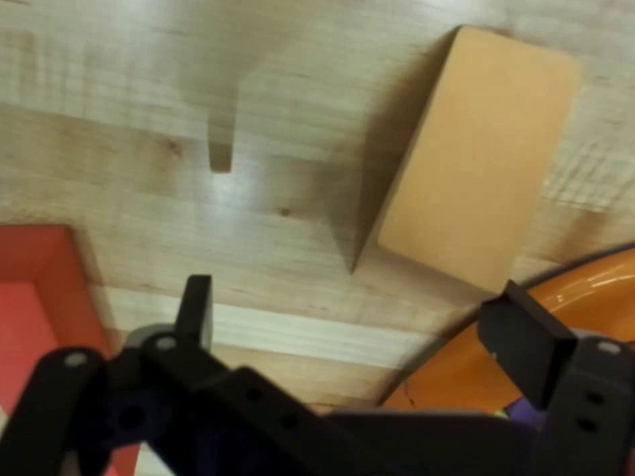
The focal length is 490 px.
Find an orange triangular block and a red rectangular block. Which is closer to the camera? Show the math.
Orange triangular block: pixel (479, 161), depth ~ 13.6 cm
Red rectangular block: pixel (3, 314), depth ~ 17.6 cm
Comparison: 13.6 < 17.6
Answer: orange triangular block
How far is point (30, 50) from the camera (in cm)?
15.7
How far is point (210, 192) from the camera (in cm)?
18.6
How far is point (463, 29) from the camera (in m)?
0.140
